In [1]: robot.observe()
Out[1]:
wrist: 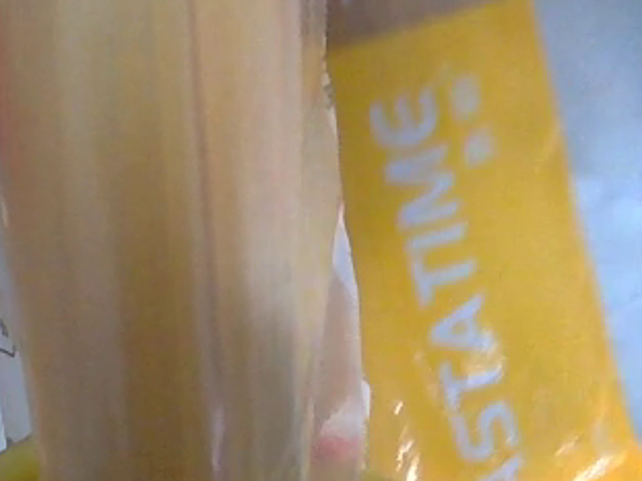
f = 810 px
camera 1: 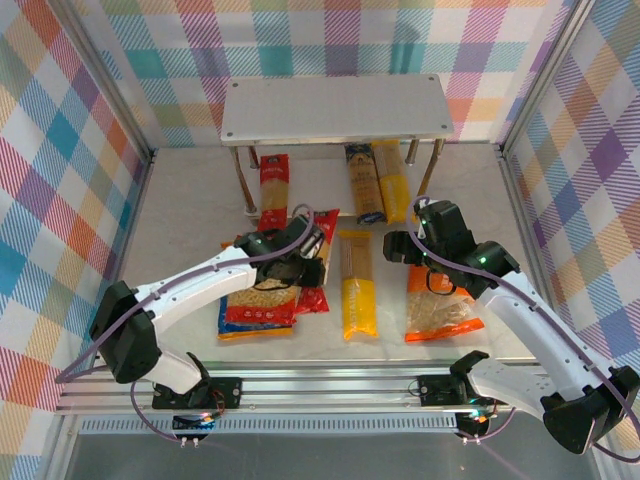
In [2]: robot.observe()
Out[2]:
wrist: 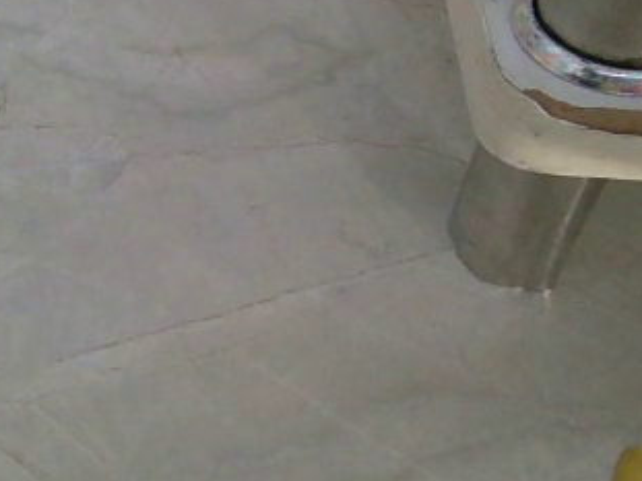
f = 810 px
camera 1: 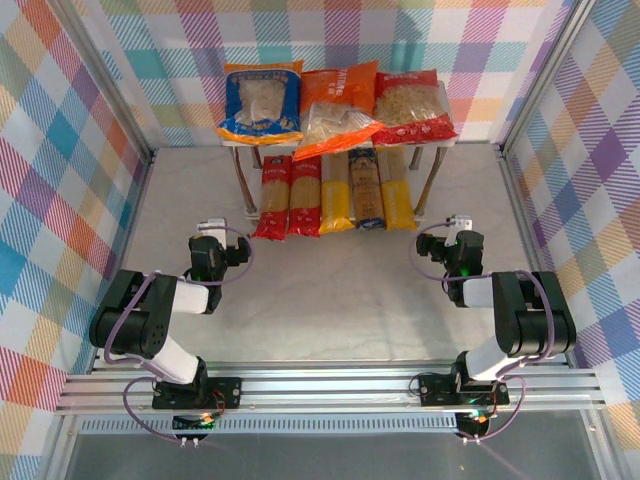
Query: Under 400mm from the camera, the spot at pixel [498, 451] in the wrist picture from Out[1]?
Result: Yes.
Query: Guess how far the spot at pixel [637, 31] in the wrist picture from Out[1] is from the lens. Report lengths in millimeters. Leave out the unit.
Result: 267
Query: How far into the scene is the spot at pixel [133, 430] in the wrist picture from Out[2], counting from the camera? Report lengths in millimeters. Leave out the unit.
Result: 159
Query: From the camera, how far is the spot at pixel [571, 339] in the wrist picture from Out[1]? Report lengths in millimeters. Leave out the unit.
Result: 238
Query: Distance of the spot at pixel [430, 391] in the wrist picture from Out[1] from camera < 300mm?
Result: Yes.
